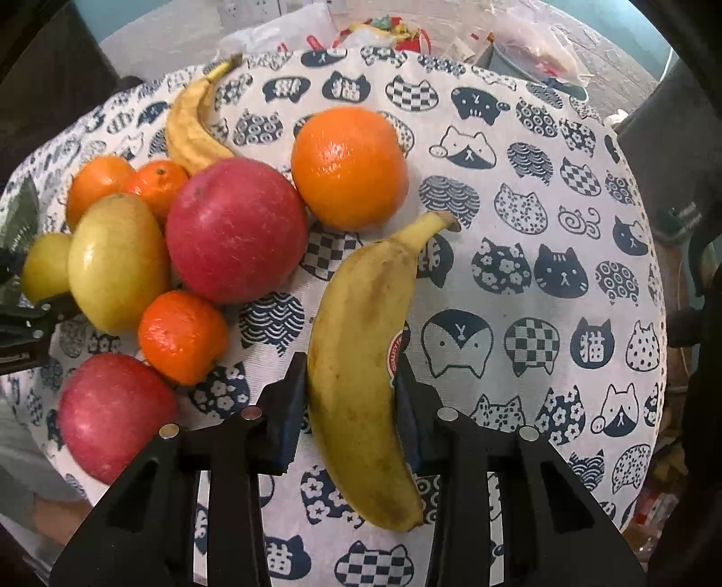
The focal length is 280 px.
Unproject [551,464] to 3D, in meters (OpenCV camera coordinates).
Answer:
(0.054, 0.046, 0.049)

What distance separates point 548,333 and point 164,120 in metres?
0.35

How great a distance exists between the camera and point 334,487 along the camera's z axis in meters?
0.12

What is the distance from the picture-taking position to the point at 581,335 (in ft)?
0.42

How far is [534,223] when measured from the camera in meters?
0.15

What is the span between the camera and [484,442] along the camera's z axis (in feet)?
0.20

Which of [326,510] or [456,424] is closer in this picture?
[456,424]

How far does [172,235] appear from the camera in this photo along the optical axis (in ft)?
0.35

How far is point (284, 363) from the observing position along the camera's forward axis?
13.8 centimetres

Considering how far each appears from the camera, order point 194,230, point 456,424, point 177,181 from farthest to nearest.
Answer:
1. point 177,181
2. point 194,230
3. point 456,424

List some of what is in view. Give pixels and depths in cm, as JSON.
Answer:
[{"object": "banana", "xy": [361, 312], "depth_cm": 9.5}]

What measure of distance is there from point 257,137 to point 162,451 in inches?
7.60

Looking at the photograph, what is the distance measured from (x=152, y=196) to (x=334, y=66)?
16.8 cm

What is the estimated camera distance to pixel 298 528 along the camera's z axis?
104 millimetres

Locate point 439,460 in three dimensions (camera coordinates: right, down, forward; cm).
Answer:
(2.5, 4.6, 6.3)

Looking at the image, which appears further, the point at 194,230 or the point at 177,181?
the point at 177,181

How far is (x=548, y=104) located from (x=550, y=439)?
0.853 ft

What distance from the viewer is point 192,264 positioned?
0.349 ft
